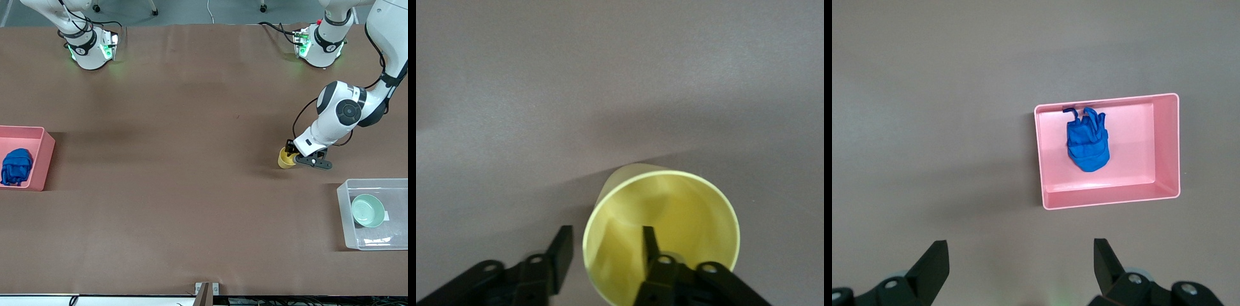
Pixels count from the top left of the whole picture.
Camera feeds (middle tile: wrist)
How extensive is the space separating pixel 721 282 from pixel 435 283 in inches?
8.44

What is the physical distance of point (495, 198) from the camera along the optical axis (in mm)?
189

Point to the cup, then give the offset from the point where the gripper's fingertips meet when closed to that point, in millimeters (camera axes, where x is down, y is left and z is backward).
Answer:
[662,216], offset (-14, -43, -34)

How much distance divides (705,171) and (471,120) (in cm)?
18.5

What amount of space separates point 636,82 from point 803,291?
24.1 centimetres

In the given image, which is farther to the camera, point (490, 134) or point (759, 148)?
point (759, 148)

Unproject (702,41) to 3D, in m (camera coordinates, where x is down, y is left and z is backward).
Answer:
(-0.088, -0.062, -0.188)

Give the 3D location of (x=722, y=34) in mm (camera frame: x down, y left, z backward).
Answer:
(-93, -78, -189)

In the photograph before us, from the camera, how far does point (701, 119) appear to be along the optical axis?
19.6cm

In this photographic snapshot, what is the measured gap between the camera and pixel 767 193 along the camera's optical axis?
0.210 meters

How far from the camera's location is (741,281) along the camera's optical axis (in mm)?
100

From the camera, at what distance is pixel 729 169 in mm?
204

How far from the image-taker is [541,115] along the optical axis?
0.184 m

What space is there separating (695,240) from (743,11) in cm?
17.4

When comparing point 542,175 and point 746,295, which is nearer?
point 746,295

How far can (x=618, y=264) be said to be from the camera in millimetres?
151

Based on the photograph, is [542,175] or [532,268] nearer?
[532,268]

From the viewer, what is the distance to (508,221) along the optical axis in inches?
7.55
